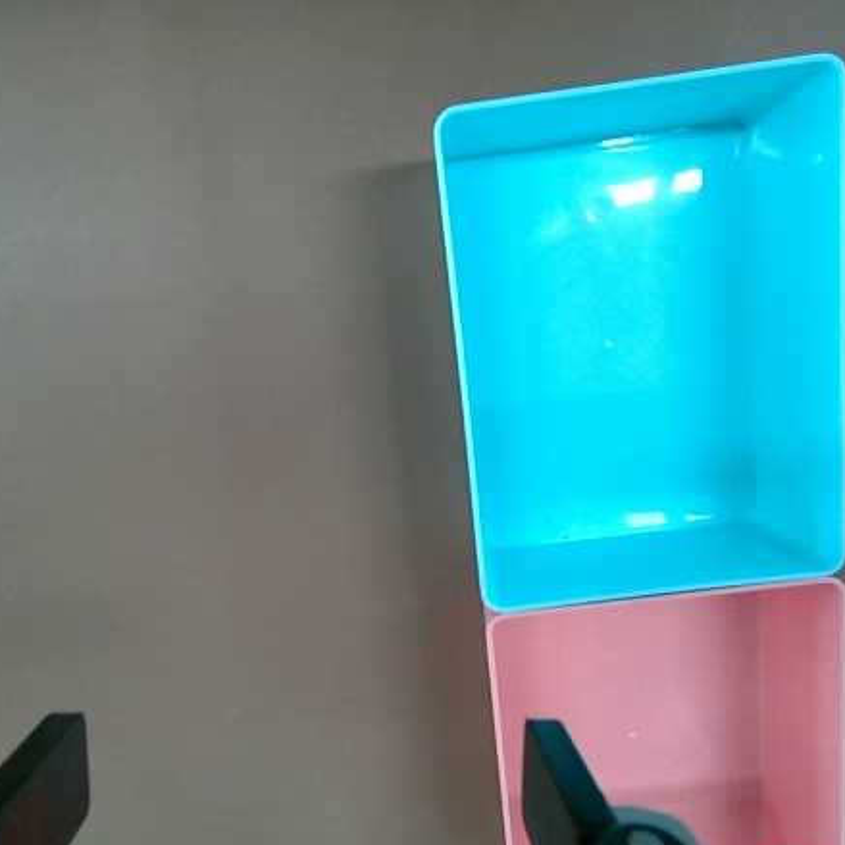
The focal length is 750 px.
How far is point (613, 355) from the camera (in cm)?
54.8
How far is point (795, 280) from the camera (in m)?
0.48
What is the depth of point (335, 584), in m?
0.58
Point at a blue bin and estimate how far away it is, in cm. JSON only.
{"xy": [649, 230], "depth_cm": 52.8}
